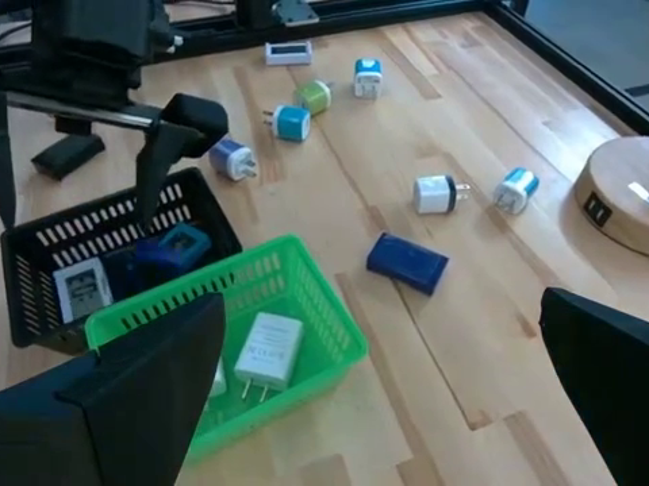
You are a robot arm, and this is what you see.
Query: If someone meant to list the white adapter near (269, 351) and the blue block near (402, 261) from left to right but mistakenly went right to left, which would they name first, the blue block near (402, 261) or the white adapter?
Result: The blue block
Query: Knock the white adapter into the blue block near (402, 261): which way does the blue block near (402, 261) go on camera, right or left?
Result: Right
Query: If the photo is rotated 90 degrees clockwise, which ends up farther right: the white adapter or the blue block near (402, 261)?
Result: The blue block
